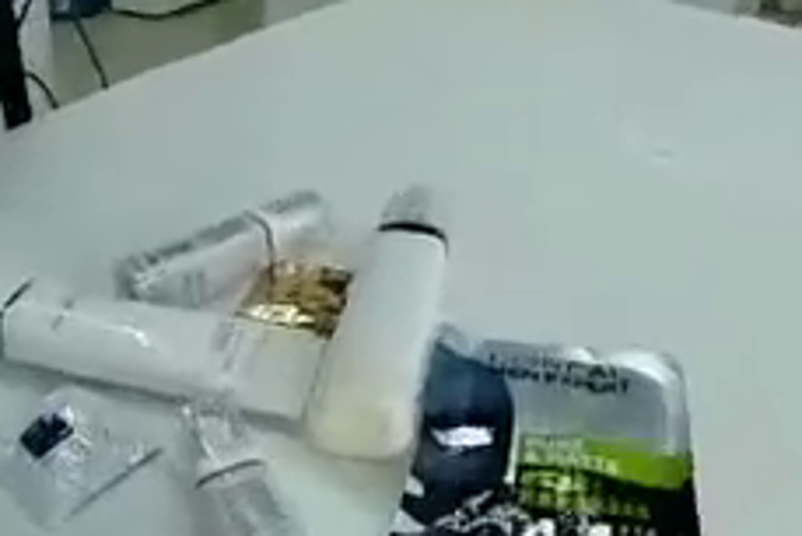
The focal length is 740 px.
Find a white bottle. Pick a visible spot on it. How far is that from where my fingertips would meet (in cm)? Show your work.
Where the fingertips would meet: pixel (512, 534), depth ≈ 12.8 cm
White bottle: pixel (362, 411), depth ≈ 27.0 cm
Forward = object depth - fingertip depth = 27.0 - 12.8 = 14.2 cm
Right of the fingertips ≈ -4.5 cm
Down from the fingertips ≈ 1.1 cm
Distance = √(forward² + right² + down²) = √(14.2² + (-4.5)² + 1.1²) = 14.9 cm
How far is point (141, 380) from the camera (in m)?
0.298
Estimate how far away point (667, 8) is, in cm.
98.8
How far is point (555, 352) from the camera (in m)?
0.342
